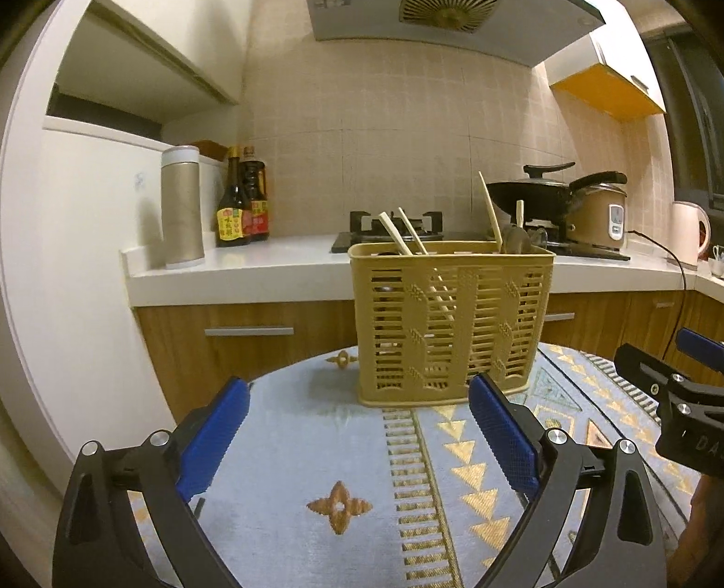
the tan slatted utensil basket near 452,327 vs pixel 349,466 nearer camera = Pixel 349,466
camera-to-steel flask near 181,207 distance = 37.2 centimeters
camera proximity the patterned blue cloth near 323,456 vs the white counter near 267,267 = The patterned blue cloth
